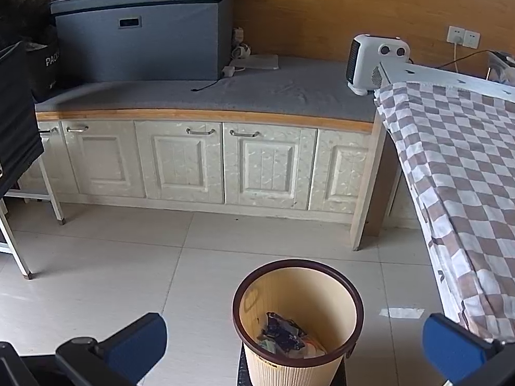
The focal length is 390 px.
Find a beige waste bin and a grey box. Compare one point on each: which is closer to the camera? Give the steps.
Beige waste bin: pixel (305, 292), depth ≈ 83.7 cm
Grey box: pixel (172, 31), depth ≈ 128.3 cm
Compare the depths: 83.7 < 128.3
Closer: beige waste bin
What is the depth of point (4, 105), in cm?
97.2
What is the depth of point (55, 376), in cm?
7.9
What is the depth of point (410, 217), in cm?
161.1
